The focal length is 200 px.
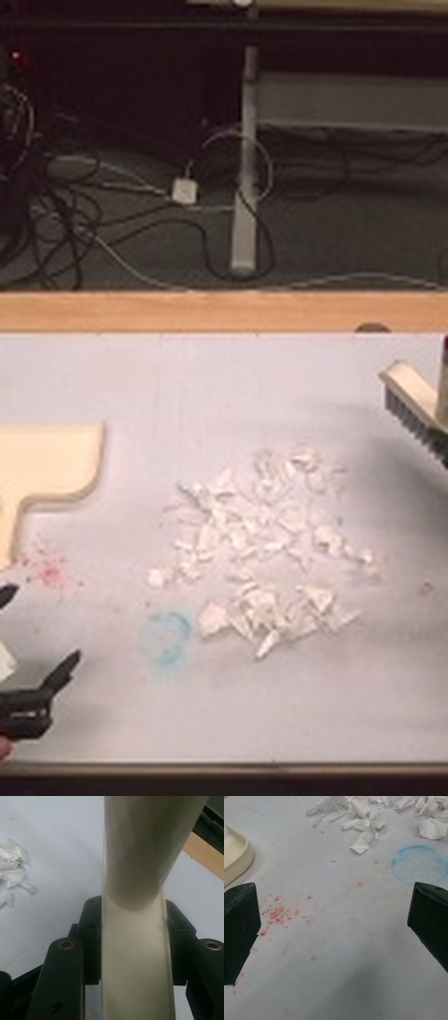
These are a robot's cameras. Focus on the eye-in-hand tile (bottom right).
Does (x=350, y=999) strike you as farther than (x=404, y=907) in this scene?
No

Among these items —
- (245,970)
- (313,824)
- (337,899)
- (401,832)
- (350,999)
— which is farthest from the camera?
(313,824)

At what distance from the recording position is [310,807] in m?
0.280

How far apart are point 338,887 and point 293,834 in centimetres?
11.2

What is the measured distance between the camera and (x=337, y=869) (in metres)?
0.195

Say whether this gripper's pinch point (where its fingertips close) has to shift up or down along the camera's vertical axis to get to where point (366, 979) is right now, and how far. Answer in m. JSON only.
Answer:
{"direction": "down", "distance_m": 0.050}

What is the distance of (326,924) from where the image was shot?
0.530 ft

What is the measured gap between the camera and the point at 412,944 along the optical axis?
0.138 meters

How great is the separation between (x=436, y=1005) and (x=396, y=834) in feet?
0.515

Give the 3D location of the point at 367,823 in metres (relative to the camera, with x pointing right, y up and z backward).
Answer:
(0.034, 0.092, -0.222)

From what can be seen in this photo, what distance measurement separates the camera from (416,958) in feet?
0.434

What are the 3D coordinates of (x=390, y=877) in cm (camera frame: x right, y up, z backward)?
(4.6, 2.6, -17.6)

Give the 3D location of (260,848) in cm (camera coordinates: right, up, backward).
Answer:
(-9.3, 7.4, -24.6)

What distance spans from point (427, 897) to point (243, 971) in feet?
0.452

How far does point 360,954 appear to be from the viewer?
0.142m

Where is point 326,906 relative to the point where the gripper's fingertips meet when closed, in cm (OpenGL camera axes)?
(-0.7, -0.3, -6.4)

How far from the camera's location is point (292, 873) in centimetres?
20.6

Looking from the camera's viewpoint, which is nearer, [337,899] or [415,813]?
[337,899]

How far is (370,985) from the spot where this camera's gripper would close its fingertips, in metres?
0.062

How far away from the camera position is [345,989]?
13.0cm

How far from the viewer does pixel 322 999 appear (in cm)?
12.9

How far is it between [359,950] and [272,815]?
24.9 centimetres

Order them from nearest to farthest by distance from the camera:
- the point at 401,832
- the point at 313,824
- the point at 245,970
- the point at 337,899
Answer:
1. the point at 245,970
2. the point at 337,899
3. the point at 401,832
4. the point at 313,824

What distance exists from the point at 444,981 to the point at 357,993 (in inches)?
2.02

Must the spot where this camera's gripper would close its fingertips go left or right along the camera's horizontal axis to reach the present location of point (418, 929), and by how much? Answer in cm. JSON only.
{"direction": "right", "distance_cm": 4.2}
